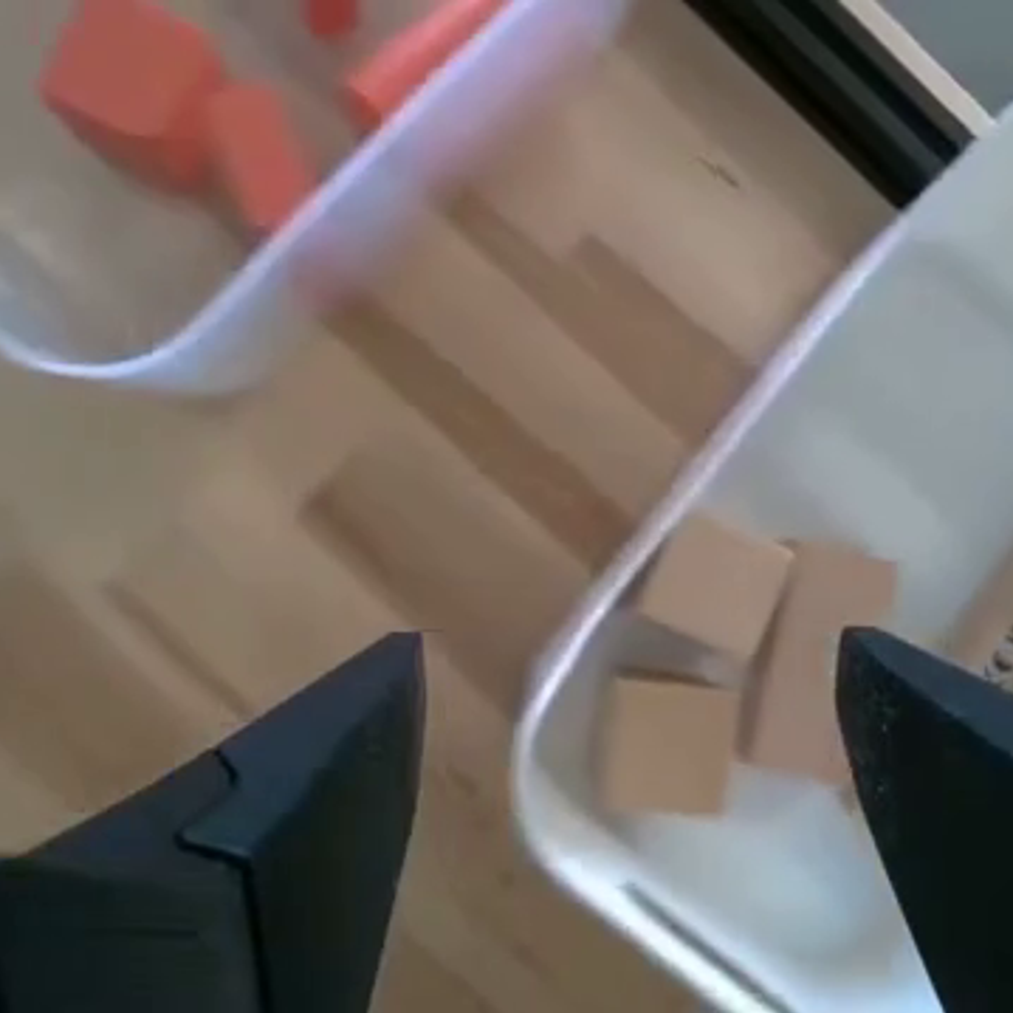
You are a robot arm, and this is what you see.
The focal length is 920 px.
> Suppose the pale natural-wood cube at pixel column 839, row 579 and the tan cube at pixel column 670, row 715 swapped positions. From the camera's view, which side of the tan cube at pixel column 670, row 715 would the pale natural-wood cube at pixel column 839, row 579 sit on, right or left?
left
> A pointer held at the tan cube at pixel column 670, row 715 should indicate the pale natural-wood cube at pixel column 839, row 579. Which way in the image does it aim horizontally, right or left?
right
